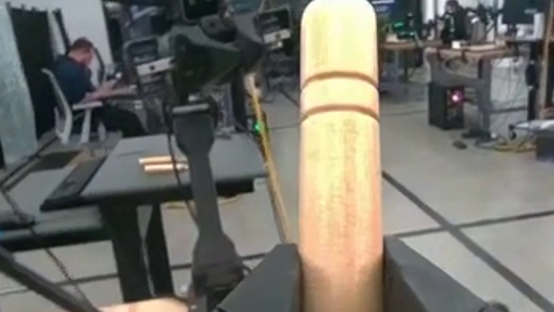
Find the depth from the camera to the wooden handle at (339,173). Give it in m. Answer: 0.10 m
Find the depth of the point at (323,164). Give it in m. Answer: 0.10 m
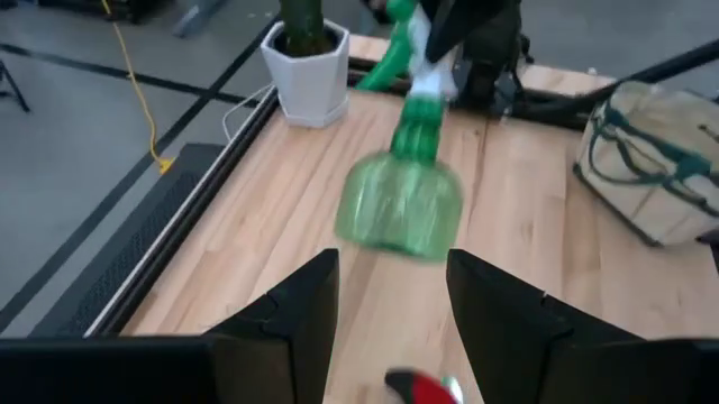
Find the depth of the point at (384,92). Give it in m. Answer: 0.73 m
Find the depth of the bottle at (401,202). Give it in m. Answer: 0.22 m
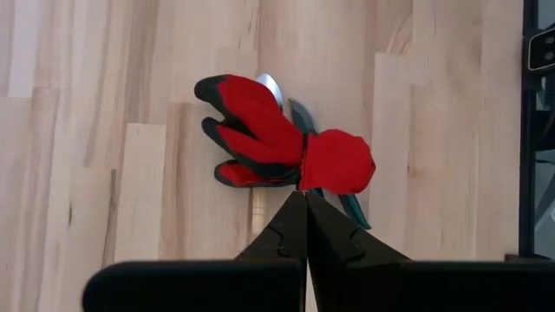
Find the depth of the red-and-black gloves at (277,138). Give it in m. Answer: 0.24 m
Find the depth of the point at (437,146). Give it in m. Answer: 0.34 m
